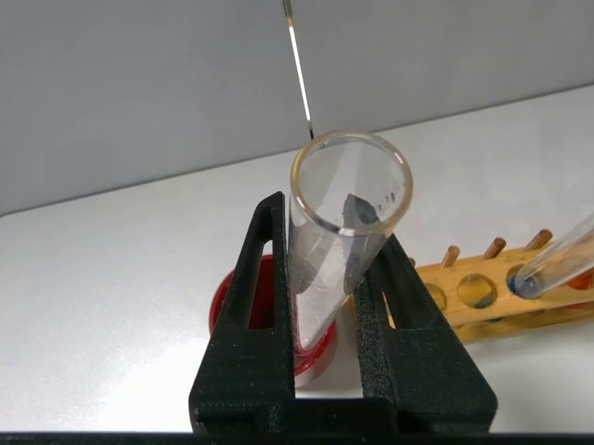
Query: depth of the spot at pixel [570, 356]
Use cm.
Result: It's about 30.1 cm away.
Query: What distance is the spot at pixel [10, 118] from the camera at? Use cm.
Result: Its depth is about 33.7 cm.
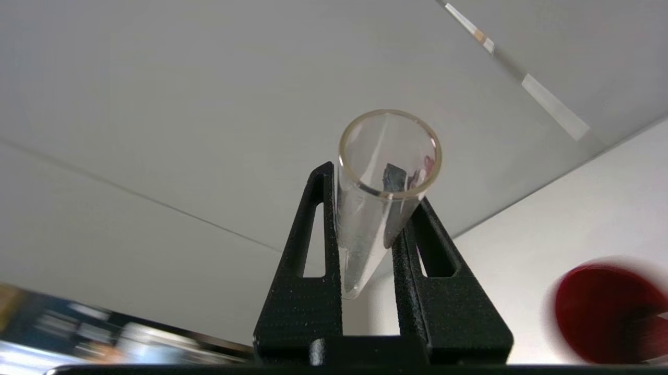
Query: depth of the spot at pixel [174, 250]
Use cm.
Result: It's about 56.6 cm away.
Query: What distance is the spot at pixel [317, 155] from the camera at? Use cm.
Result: Its depth is about 40.4 cm.
